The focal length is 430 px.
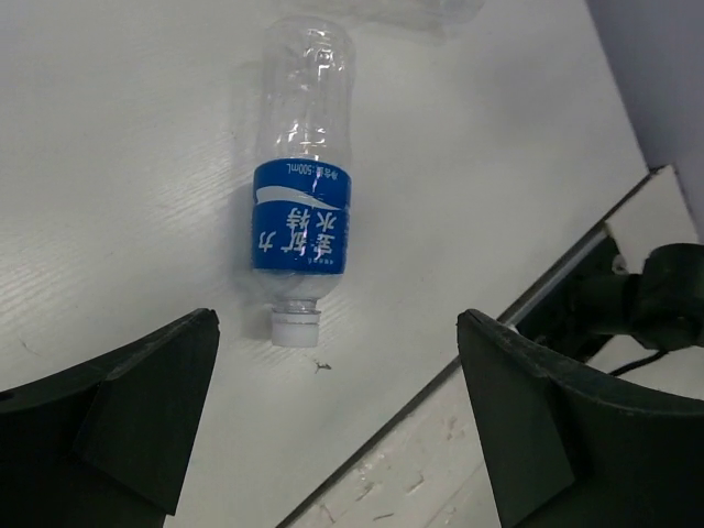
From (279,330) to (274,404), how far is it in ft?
0.197

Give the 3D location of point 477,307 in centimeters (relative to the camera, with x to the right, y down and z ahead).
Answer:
(11.7, 3.6, 41.1)

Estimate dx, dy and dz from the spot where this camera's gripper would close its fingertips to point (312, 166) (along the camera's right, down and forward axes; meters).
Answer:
(-0.021, -0.082, 0.123)

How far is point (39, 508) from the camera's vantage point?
0.227ft

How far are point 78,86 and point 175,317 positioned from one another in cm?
15.2

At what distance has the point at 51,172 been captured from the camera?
24.8 cm

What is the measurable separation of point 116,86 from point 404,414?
1.045 ft

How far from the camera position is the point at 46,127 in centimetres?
24.8

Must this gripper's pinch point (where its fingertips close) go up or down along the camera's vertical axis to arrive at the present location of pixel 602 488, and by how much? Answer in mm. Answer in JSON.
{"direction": "down", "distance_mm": 18}

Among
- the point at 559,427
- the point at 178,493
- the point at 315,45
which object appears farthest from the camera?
the point at 315,45

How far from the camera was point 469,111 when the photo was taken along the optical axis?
1.398ft

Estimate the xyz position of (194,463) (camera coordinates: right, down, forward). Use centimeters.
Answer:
(-10.4, 12.5, 27.5)

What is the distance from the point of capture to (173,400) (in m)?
0.114

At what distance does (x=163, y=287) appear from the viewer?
274 millimetres

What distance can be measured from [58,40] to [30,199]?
0.099 metres

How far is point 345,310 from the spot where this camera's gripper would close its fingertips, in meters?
0.191

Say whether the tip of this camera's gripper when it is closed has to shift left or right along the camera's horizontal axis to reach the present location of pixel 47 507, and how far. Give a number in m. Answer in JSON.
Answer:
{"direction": "left", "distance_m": 0.045}

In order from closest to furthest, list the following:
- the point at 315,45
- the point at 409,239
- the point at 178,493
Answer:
the point at 178,493
the point at 315,45
the point at 409,239

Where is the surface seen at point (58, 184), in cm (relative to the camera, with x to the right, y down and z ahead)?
(-17.4, -5.0, 24.9)

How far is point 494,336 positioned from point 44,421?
0.322ft

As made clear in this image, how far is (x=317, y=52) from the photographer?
12.36 inches

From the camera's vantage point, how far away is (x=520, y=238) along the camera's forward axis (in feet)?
1.478

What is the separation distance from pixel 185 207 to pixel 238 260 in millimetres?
49

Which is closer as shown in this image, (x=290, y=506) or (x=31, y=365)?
(x=31, y=365)

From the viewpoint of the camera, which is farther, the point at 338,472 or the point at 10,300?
the point at 338,472

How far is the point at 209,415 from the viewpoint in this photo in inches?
11.11

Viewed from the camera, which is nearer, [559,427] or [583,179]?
[559,427]
